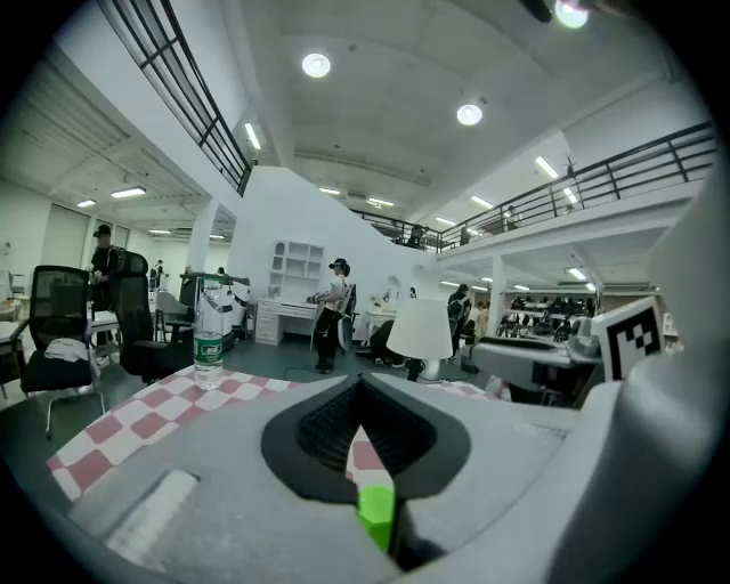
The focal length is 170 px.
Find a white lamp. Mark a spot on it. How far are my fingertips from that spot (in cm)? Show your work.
Where the fingertips would meet: pixel (370, 367), depth ~ 11.0 cm
White lamp: pixel (422, 333), depth ~ 46.5 cm
Forward = object depth - fingertip depth = 46.5 - 11.0 = 35.5 cm
Right of the fingertips ~ 17.3 cm
Down from the fingertips ~ 7.6 cm
Distance = sqrt(forward**2 + right**2 + down**2) = sqrt(35.5**2 + 17.3**2 + 7.6**2) = 40.2 cm
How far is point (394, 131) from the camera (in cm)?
403.8
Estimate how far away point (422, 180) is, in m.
6.131
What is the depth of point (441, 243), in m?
5.845
